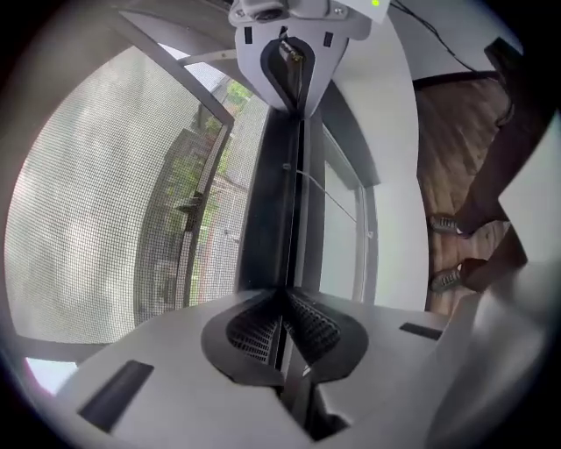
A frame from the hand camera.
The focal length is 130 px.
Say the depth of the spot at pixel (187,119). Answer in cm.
29.6

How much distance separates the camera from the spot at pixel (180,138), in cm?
29.0

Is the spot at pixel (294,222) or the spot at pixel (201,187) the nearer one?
spot at pixel (294,222)

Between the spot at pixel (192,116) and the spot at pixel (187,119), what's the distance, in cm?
2.5

